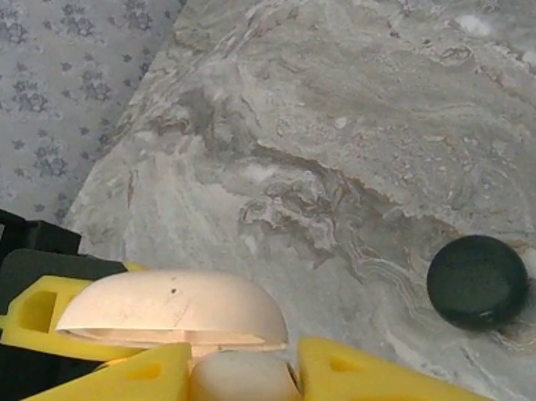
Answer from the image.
- Does the black round disc need moving right or left to be centred horizontally in the frame?
1) right 2) left
- 2)
- If the black round disc stays put, which way does the lid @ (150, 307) go to reach it, right or left?
1) left 2) right
- 2)
- Camera-relative depth: does the black round disc move closer or farther to get to the lid?
1) closer 2) farther
- 1)
- Is the black round disc narrow enough to fit between fingers with a 10 cm opening?
1) Yes 2) No
- 1)
